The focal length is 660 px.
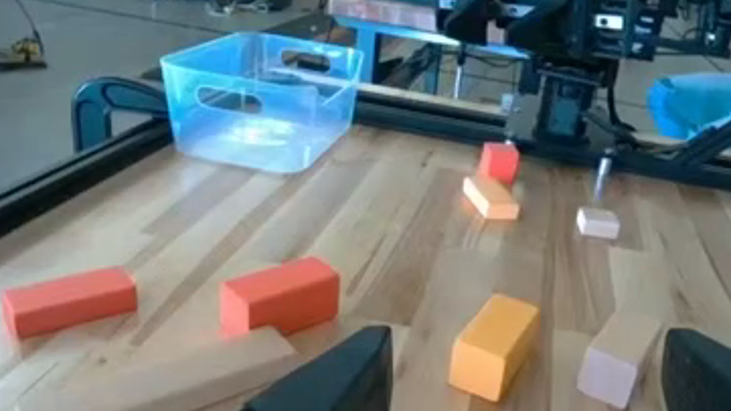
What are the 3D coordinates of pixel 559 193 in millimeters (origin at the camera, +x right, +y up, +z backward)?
(190, 12, -624)

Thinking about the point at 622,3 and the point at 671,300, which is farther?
the point at 622,3

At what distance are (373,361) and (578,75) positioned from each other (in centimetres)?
66.0

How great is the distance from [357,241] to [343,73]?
32.7 centimetres

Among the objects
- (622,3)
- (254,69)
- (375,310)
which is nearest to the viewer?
(375,310)

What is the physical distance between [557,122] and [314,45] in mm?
282

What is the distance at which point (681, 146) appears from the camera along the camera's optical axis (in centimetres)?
69.8

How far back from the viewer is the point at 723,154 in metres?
0.72

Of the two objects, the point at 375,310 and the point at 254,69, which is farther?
the point at 254,69

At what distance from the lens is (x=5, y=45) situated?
3800 mm

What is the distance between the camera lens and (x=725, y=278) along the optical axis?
19.16 inches

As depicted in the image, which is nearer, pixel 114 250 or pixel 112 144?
pixel 114 250

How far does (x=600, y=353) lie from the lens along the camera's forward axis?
13.32 inches

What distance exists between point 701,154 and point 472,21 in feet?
1.04

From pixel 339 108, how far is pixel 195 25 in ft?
13.21

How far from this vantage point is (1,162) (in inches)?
107.29

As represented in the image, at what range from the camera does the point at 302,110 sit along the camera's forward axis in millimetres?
595

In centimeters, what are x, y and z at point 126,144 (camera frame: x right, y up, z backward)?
(-19.9, 5.0, -60.6)

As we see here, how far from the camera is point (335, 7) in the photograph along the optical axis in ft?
5.79

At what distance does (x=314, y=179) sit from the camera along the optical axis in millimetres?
603

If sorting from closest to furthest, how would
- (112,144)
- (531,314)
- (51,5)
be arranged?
1. (531,314)
2. (112,144)
3. (51,5)

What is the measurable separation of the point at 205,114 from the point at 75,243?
0.606 ft

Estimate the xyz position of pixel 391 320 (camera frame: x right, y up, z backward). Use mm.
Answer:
(17, -72, -406)
